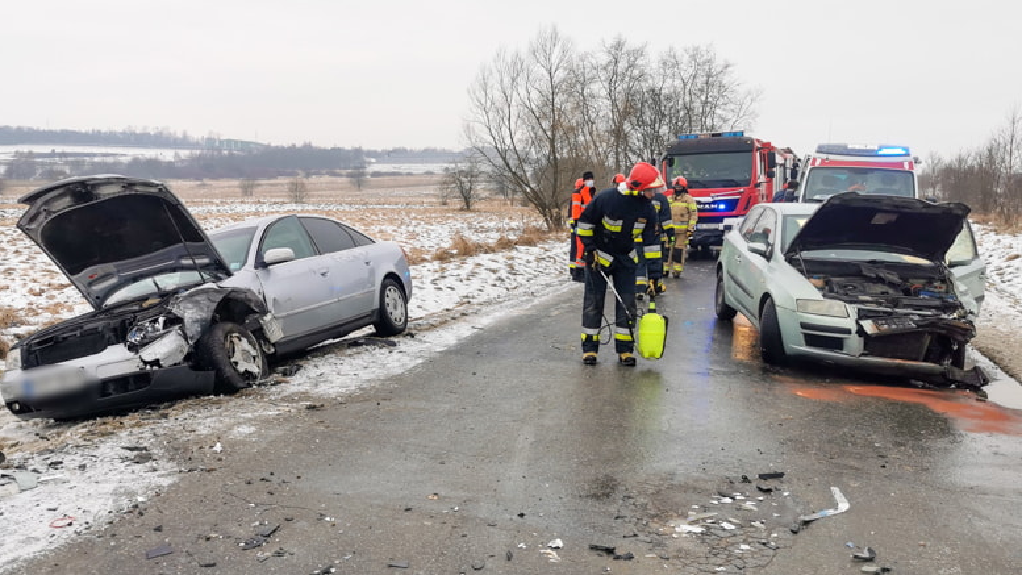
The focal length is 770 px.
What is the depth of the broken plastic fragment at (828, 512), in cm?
395.3
